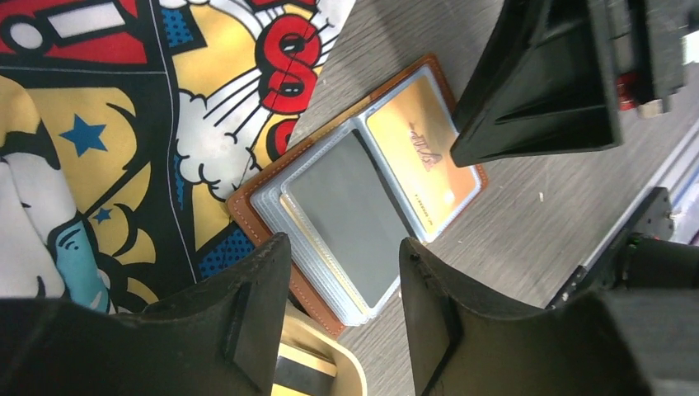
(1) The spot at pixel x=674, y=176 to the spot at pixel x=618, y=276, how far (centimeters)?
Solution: Approximately 17.2 centimeters.
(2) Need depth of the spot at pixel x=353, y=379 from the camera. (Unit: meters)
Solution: Approximately 0.180 meters.
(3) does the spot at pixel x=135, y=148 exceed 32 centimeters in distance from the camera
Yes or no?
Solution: No.
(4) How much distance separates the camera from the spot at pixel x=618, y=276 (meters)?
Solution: Approximately 0.360 meters.
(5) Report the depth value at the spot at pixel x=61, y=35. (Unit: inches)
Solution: Approximately 4.8 inches.
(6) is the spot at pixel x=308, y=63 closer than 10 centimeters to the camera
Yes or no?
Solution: No.
